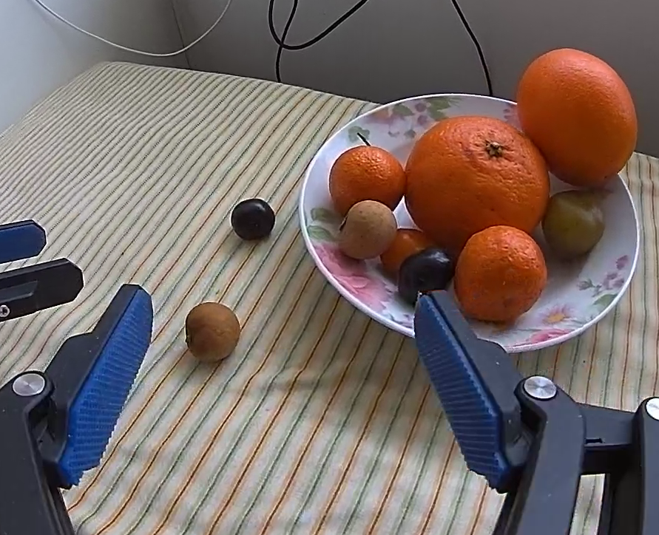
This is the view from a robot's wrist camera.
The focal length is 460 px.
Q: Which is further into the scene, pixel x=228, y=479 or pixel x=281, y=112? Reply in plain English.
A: Looking at pixel x=228, y=479 and pixel x=281, y=112, the one further back is pixel x=281, y=112.
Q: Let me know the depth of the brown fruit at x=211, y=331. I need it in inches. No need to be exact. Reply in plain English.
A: The image puts the brown fruit at x=211, y=331 at a depth of 8 in.
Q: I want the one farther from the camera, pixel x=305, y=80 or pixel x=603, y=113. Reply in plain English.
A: As for pixel x=305, y=80 and pixel x=603, y=113, the farther away is pixel x=305, y=80.
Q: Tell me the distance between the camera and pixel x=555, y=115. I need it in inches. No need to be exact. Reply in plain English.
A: The image puts pixel x=555, y=115 at a depth of 8 in.
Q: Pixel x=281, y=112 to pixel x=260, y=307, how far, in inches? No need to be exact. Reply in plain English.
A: The distance separating pixel x=281, y=112 and pixel x=260, y=307 is roughly 7 in.
